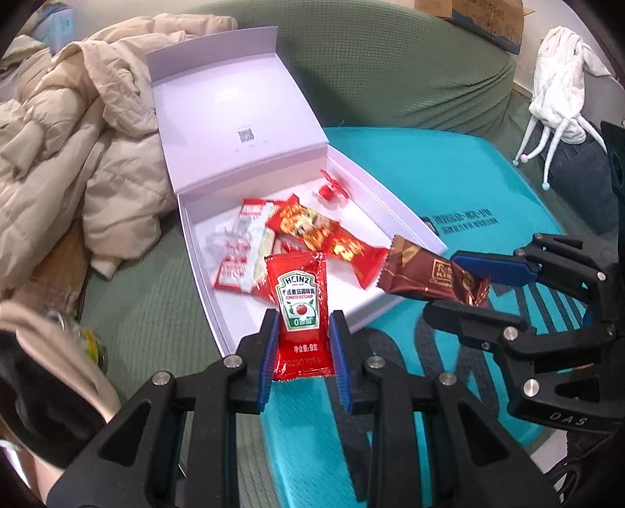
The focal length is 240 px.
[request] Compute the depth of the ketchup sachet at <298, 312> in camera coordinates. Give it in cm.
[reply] 12
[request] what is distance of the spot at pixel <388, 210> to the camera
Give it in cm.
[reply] 27
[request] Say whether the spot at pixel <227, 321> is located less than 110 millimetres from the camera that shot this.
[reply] no
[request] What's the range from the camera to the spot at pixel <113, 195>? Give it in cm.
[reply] 24
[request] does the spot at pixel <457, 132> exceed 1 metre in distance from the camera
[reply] no
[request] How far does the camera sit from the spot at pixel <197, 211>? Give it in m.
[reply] 0.29
